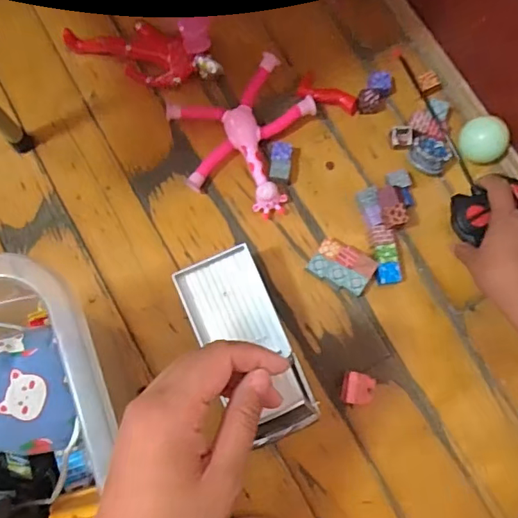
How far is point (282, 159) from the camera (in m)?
0.544
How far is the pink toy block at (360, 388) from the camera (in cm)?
49.9
